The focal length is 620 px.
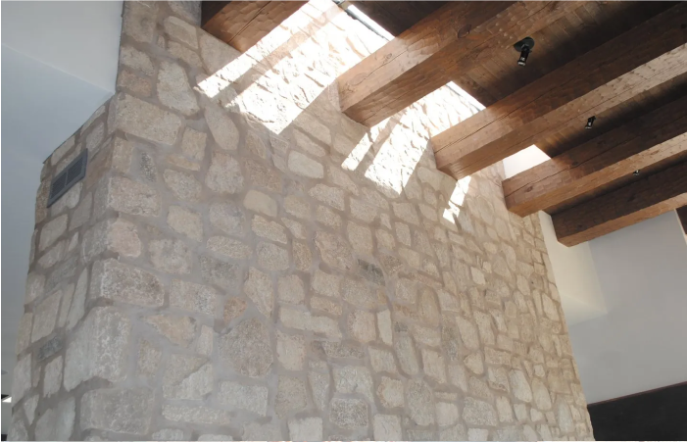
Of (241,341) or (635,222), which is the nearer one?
(241,341)

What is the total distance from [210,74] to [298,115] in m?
0.56

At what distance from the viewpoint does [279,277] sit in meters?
2.72

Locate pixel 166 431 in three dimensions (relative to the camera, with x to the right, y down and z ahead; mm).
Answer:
(-597, 710, 2096)

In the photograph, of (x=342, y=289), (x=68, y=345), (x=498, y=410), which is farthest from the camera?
(x=498, y=410)

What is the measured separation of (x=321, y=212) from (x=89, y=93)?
1188mm

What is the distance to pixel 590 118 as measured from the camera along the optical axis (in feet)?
13.9

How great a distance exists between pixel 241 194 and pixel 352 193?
0.80m

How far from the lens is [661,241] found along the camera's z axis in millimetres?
5578

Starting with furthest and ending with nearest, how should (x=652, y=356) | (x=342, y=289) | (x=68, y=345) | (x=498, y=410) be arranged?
(x=652, y=356)
(x=498, y=410)
(x=342, y=289)
(x=68, y=345)

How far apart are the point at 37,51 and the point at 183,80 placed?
58 cm

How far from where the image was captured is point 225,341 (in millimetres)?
2402

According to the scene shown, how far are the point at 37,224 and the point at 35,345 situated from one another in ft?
1.92

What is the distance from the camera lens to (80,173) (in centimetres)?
247

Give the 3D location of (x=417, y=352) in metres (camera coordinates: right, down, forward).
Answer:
(0.39, 0.69, 3.28)

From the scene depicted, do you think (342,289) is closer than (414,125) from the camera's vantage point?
Yes

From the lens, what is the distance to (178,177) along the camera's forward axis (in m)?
2.50

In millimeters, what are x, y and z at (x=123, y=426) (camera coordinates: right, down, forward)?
(-702, 658, 1990)

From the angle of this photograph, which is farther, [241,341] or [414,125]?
[414,125]

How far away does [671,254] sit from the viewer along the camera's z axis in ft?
18.0

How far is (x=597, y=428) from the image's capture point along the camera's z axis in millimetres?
5555

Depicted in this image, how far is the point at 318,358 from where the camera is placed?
107 inches

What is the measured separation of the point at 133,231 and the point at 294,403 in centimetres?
94
